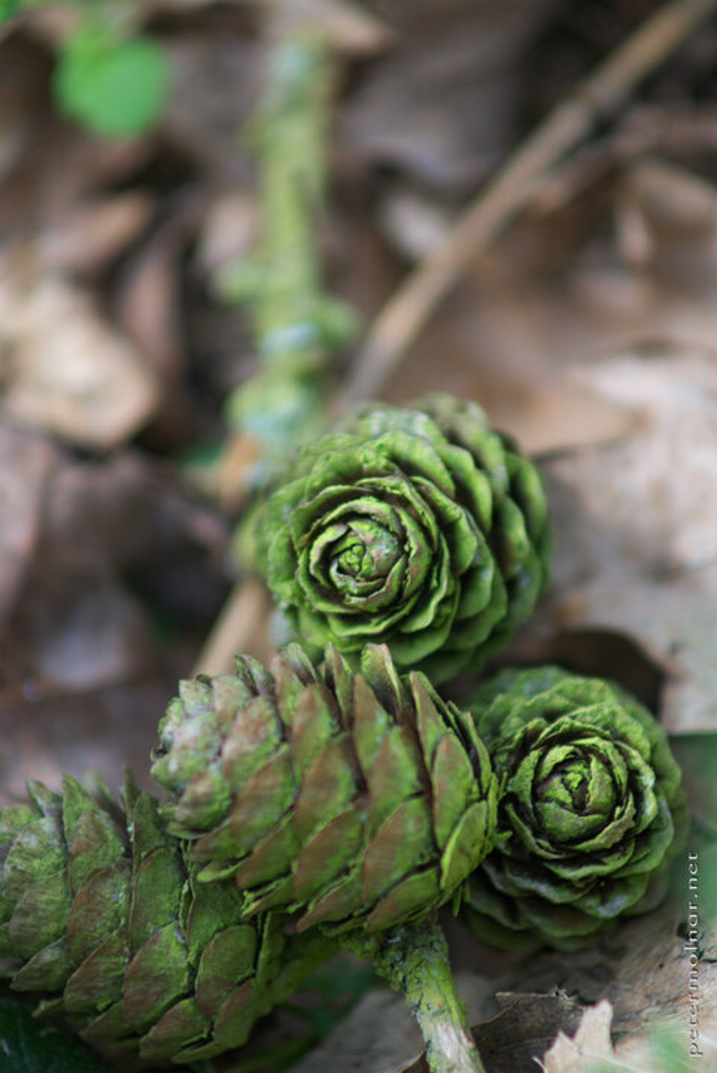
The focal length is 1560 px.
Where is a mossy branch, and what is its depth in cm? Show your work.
Pixel: (289, 260)
Opposite edges: (258, 483), (298, 32)
Span in pixels = √((298 − 258)² + (483 − 32)²) = 453 px
True span ≈ 5.2 cm
Distance from the camera = focal length × true span / span in pixels = 1560 × 5.2 / 453 = 17.9 cm
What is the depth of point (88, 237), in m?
0.191
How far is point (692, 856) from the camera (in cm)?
13.3
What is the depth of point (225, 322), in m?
0.192
